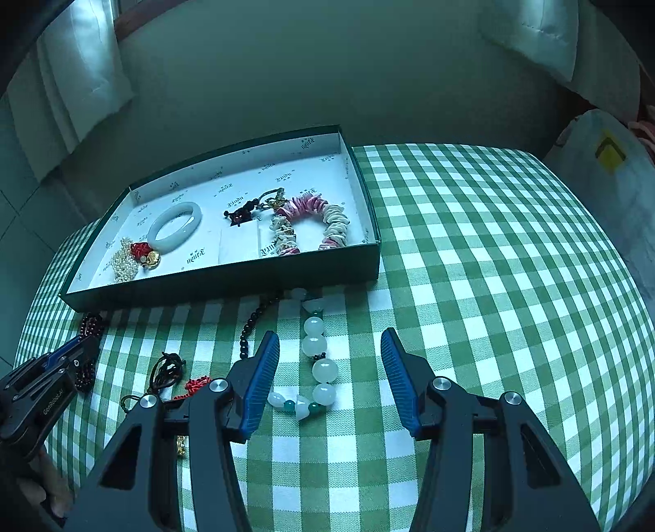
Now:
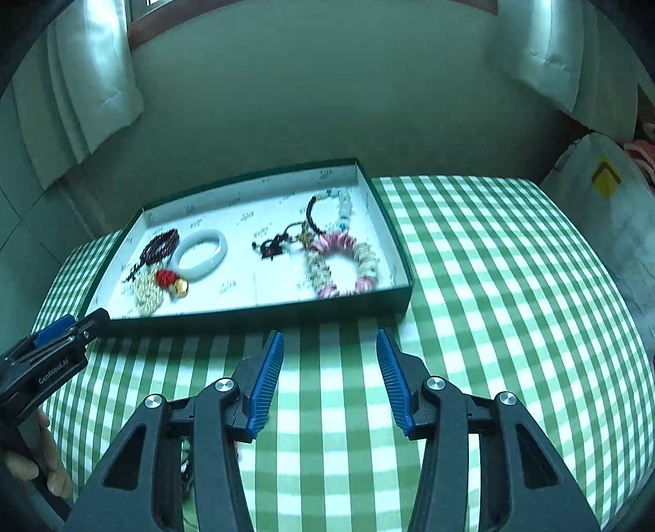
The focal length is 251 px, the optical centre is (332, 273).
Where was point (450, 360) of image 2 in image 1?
[430, 333]
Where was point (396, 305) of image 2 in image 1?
[366, 270]
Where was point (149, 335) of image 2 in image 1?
[121, 307]
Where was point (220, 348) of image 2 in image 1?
[181, 316]
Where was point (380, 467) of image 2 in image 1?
[337, 457]
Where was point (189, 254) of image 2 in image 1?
[166, 227]
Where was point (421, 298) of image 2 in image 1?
[397, 263]
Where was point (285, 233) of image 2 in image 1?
[256, 201]
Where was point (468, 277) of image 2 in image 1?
[454, 241]
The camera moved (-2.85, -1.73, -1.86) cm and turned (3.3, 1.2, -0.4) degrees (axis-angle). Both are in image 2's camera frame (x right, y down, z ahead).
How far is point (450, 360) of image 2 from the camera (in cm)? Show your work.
In image 1: (430, 333)
Lens distortion: too large to triangulate
Estimated depth ≈ 15.2 cm
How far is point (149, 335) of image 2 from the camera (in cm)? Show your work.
In image 1: (121, 307)
Lens distortion: too large to triangulate
Estimated depth ≈ 17.9 cm
